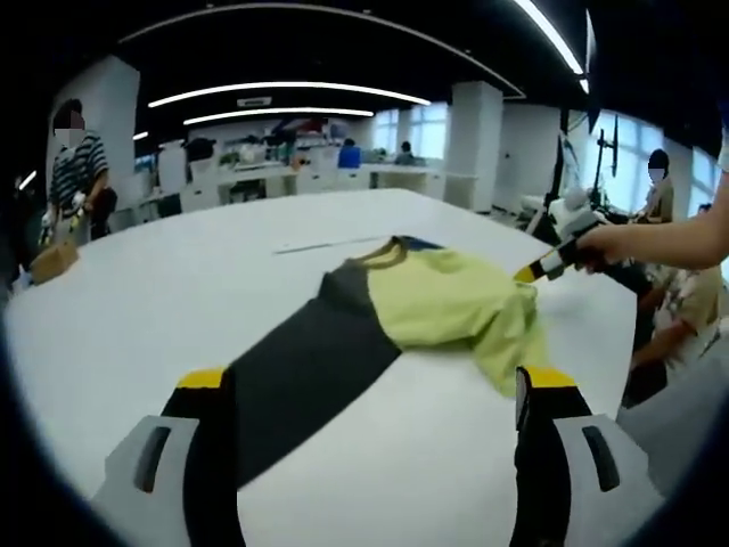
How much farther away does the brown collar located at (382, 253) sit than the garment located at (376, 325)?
Approx. 183 mm.
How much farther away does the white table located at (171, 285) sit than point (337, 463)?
Approx. 185 mm.
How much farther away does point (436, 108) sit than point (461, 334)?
Approx. 4040 mm.
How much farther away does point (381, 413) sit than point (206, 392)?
Approx. 114 mm.
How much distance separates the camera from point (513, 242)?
Approx. 602 mm.
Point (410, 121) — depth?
Approx. 4974 mm.
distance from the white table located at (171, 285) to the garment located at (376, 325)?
Approx. 371 mm.
